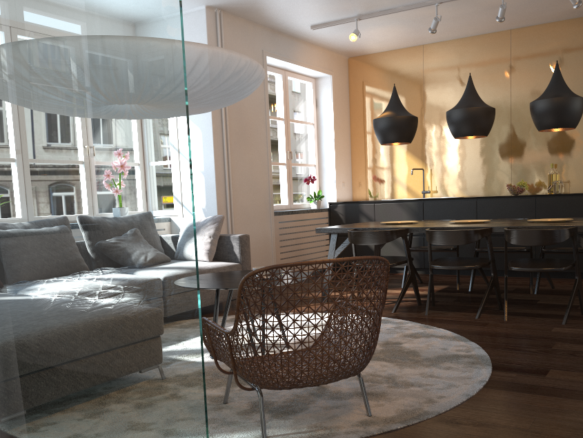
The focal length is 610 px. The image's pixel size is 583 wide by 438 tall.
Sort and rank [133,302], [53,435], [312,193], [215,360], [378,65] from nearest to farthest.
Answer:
[133,302] < [53,435] < [215,360] < [378,65] < [312,193]

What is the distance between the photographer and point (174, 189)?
1.59 metres

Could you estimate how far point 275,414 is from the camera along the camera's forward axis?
2640 mm

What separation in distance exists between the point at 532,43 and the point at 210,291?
473cm

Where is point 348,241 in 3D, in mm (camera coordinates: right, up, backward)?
(504, -200, -5418)

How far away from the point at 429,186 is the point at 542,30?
7.10ft

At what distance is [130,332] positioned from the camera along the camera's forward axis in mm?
1713

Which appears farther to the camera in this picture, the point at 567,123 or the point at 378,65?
the point at 378,65

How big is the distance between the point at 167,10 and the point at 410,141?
426cm

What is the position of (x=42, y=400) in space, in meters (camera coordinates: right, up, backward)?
(-0.80, -0.59, -1.96)

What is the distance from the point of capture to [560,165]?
691cm

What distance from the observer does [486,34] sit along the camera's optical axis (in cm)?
732

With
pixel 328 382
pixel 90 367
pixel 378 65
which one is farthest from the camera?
pixel 378 65

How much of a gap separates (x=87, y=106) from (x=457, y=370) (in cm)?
231

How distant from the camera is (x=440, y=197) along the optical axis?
771cm

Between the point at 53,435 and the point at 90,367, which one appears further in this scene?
the point at 53,435

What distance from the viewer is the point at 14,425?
2.06 meters

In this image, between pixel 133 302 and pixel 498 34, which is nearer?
pixel 133 302

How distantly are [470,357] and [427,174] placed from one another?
183 inches

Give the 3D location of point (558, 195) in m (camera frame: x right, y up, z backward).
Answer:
(2.78, 0.24, -6.30)

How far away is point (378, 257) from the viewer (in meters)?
2.44

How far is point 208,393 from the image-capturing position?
2978 millimetres

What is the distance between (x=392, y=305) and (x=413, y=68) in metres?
3.80
